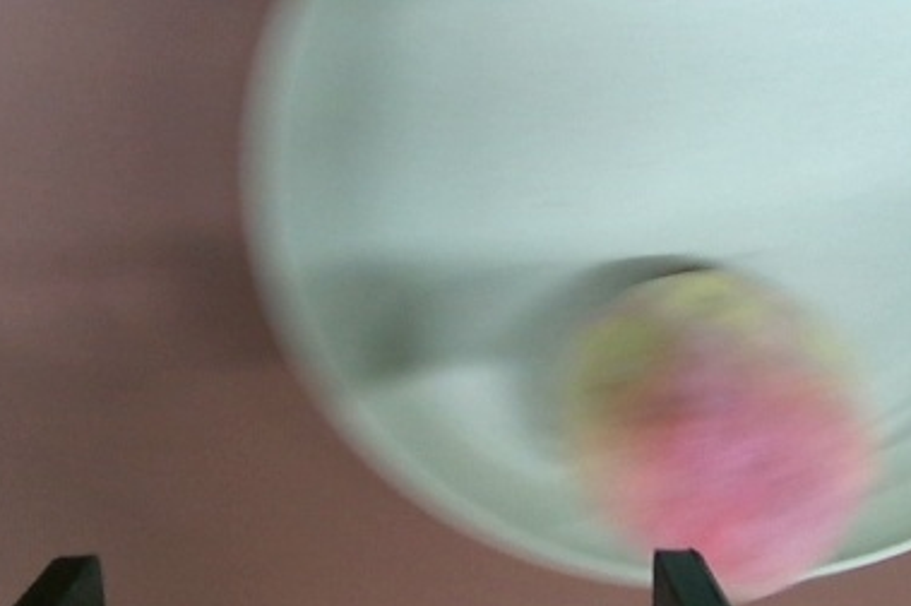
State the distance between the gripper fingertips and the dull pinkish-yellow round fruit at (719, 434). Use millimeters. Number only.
94
